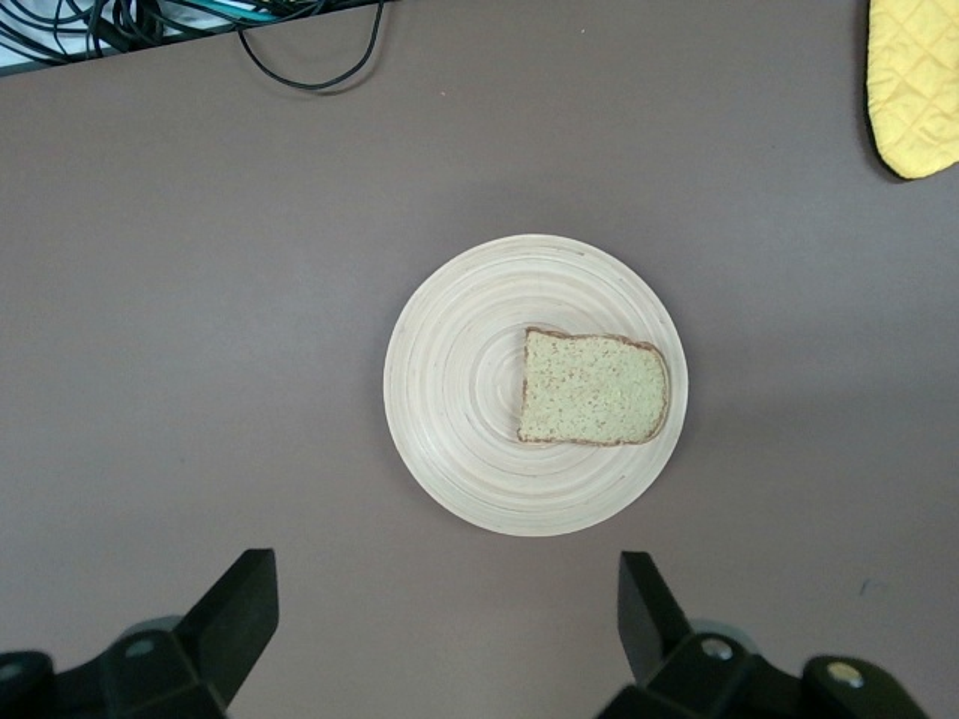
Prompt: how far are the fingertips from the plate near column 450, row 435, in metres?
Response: About 0.441m.

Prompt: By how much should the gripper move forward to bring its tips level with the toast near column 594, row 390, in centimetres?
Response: About 41.2cm, forward only.

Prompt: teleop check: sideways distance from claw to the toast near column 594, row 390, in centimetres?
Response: 11.8cm to the right, roughly.

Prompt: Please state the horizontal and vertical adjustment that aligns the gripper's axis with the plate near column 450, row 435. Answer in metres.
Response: Move 0.026m to the left and 0.048m down.

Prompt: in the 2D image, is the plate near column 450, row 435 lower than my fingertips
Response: No.

